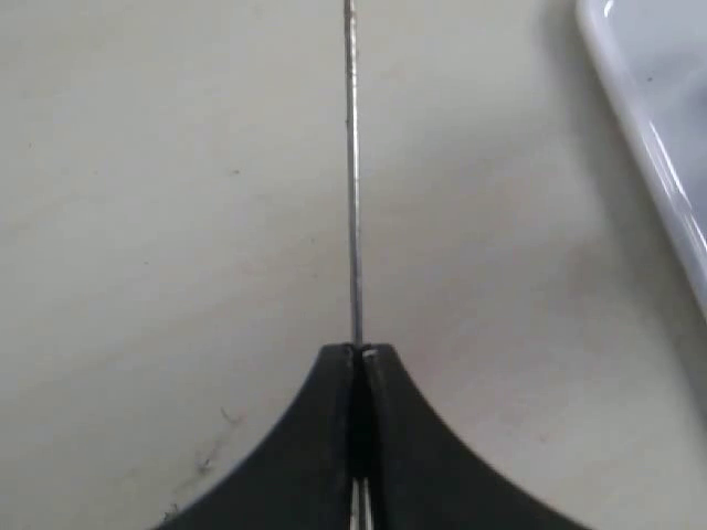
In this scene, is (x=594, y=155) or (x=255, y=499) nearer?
(x=255, y=499)

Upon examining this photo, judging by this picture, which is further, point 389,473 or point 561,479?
point 561,479

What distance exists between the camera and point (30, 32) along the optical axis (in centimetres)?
26.4

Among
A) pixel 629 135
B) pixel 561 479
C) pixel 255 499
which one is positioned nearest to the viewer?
pixel 255 499

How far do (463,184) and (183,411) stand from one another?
15.8 cm

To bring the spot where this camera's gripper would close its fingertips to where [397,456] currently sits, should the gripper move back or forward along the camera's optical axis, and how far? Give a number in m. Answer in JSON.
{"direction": "back", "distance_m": 0.045}

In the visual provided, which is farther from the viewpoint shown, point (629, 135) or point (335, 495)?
point (629, 135)

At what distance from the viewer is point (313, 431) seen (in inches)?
3.21

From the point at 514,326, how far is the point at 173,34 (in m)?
0.210

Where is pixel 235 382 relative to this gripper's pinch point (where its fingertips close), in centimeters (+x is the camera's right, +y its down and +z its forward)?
(-5.1, 2.9, 11.3)

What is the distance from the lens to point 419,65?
26.3 cm

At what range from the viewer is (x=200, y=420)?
23.0 centimetres

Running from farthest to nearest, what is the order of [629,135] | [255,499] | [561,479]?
[629,135] → [561,479] → [255,499]

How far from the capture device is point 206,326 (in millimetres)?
237

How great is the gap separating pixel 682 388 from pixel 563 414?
0.173 feet

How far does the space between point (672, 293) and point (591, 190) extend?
5.7 centimetres

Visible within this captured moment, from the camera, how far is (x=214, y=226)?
24.6 cm

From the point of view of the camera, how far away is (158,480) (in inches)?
8.86

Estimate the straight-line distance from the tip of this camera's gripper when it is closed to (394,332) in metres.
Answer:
0.120

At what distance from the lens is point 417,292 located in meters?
0.242

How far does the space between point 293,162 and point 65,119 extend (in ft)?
0.354

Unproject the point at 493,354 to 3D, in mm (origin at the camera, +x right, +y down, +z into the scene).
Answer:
(61, 50, 237)

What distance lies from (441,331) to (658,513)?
0.374 feet

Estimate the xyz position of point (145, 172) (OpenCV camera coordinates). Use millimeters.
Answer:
(-95, -31, 251)

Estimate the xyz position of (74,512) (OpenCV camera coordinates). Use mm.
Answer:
(-112, 110, 222)

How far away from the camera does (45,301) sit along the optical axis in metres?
0.239

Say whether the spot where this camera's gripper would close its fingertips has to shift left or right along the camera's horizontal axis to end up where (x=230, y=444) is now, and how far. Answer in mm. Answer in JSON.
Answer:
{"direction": "left", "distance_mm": 52}
